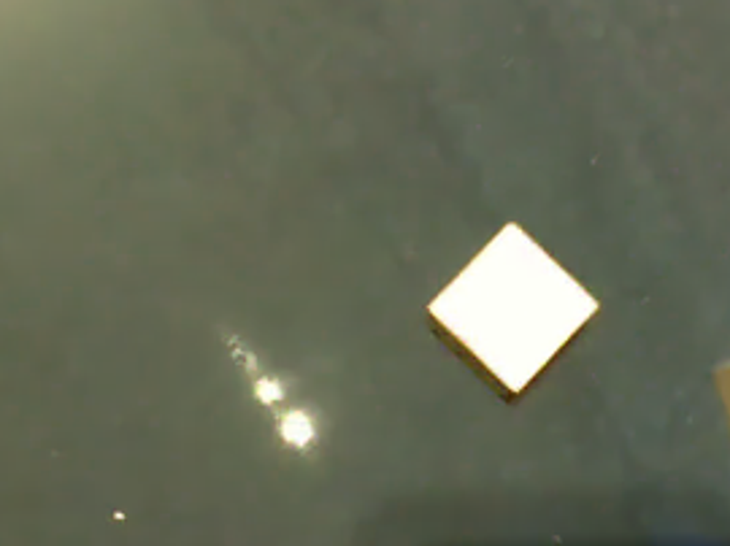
The width across the cube at (512, 309) works out to 31 millimeters.
